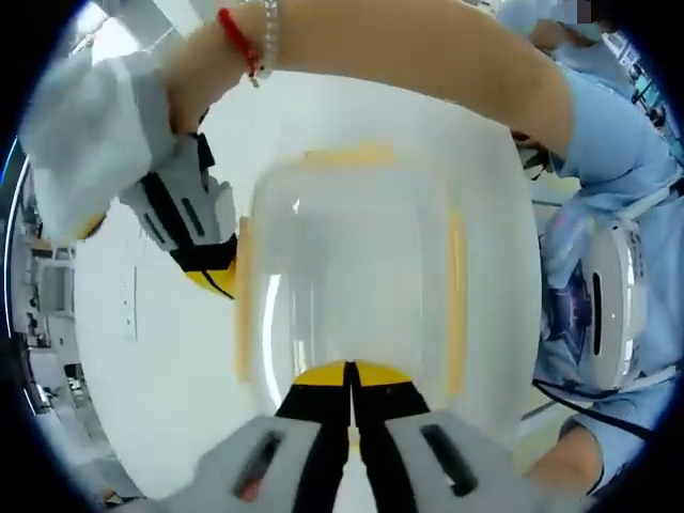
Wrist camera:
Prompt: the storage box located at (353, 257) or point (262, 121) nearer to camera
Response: The storage box located at (353, 257).

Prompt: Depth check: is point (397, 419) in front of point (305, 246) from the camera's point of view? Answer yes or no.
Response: Yes.

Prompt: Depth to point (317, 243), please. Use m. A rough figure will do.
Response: 0.22 m.

